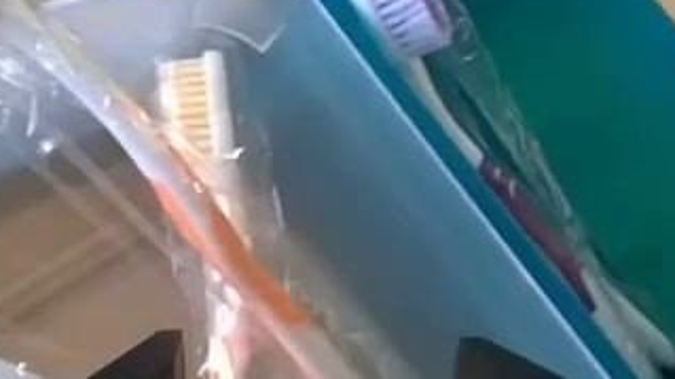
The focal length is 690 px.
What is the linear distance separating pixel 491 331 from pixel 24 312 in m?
0.11

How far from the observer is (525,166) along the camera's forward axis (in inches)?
7.88

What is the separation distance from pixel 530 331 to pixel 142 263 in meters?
0.10

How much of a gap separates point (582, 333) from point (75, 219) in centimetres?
12.4

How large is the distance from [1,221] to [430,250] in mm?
103

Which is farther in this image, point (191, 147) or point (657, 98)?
point (657, 98)

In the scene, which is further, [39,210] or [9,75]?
[39,210]

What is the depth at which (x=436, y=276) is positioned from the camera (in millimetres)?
169

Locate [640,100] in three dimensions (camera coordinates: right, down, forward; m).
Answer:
(0.104, -0.030, 0.254)

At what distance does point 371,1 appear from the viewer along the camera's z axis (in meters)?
0.17

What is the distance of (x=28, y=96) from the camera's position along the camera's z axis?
13.2cm

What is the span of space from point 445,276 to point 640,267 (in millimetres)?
139

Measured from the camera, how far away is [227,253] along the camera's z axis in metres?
0.14

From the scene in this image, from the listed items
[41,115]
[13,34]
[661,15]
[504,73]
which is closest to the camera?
[13,34]

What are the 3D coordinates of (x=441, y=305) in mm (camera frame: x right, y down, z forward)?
(25, 29, 171)

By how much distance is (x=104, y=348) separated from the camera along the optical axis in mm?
157

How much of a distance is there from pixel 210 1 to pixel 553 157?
0.563 feet

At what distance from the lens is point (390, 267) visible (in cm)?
17.8

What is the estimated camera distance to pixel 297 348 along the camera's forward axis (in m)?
0.14

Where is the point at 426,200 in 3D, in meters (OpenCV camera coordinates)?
(0.020, 0.003, 0.162)

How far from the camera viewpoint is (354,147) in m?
0.17

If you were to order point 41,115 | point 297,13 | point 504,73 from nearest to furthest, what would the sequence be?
point 41,115, point 297,13, point 504,73
